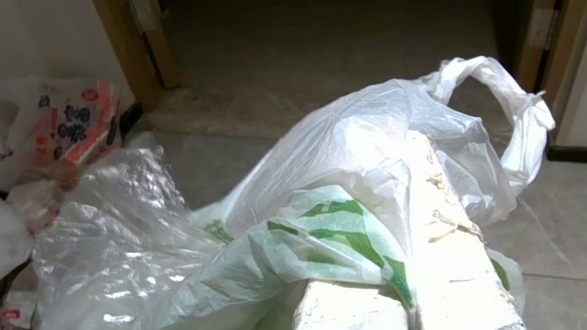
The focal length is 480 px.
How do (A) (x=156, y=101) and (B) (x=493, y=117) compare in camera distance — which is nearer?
(B) (x=493, y=117)

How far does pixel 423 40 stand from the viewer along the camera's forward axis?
166.8cm

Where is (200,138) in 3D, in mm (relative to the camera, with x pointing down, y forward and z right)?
(-76, 1399, -261)

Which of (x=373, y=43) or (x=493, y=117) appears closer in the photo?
(x=493, y=117)

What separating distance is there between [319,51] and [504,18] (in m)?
0.719

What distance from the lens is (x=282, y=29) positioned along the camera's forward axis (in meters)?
1.840

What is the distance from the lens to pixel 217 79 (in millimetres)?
1622

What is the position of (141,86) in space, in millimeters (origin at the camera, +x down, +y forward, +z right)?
(-233, 1481, -450)

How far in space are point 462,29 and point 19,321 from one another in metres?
1.571

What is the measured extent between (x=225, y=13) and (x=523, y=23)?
3.889ft

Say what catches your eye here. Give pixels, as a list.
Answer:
- trash bag (286, 227)

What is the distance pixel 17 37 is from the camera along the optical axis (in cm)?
127.7

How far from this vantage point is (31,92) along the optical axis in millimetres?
1208

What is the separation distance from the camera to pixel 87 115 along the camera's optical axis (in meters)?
1.229

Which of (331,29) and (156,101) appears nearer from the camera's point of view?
(156,101)

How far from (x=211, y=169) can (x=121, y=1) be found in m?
0.522

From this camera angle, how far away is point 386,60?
1593 mm

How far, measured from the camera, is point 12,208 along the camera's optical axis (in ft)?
3.551
